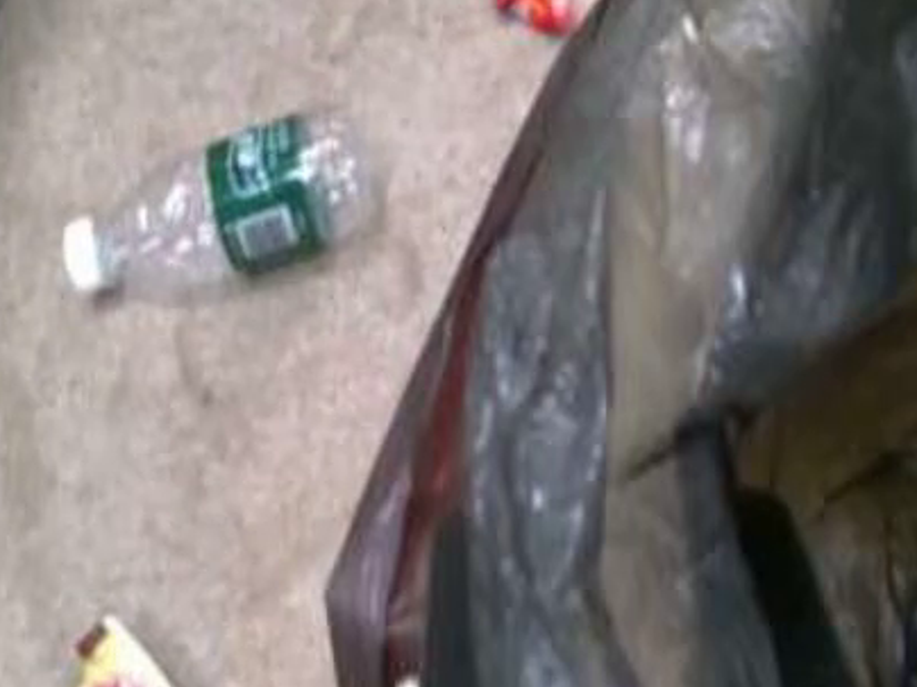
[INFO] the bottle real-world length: 19.5cm
